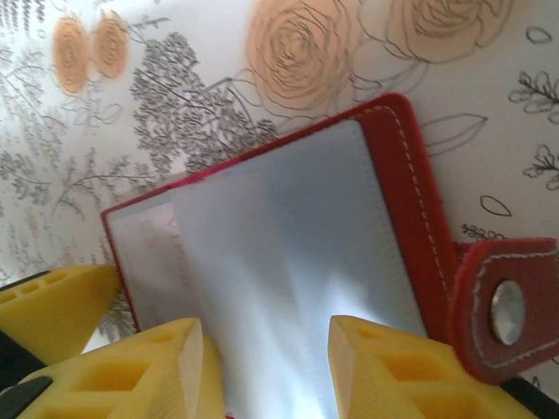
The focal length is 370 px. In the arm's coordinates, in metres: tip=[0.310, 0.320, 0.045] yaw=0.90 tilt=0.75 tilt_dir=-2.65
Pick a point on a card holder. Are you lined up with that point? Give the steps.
Card holder: pixel (415, 185)
Going straight down, the gripper lands at: (322, 296)
Error right in the picture ≈ 0.026 m
Error up in the picture ≈ 0.037 m
Picture right, in the arm's axes = (cos(yaw), sin(yaw)) = (cos(0.90), sin(0.90)) = (0.622, 0.783)
Picture up, in the arm's axes = (-sin(yaw), cos(yaw)) = (-0.783, 0.622)
Move = error right × picture right + error up × picture up = 0.026 × (0.622, 0.783) + 0.037 × (-0.783, 0.622) = (-0.013, 0.043) m
Target = tip + move = (0.310, 0.320) + (-0.013, 0.043) = (0.297, 0.363) m
Length of the move = √((-0.013)² + 0.043²) = 0.045 m
Lined up (within 0.02 m)? 0.045 ≥ 0.02, so no
